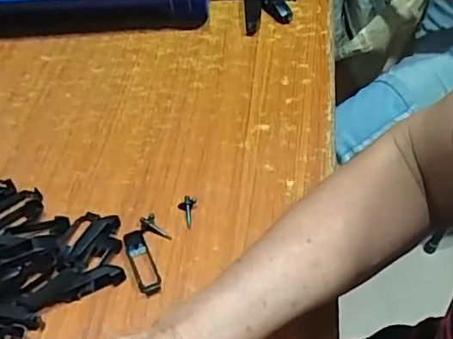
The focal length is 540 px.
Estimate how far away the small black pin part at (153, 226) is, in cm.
46.4
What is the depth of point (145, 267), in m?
0.437
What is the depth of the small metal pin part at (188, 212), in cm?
47.4
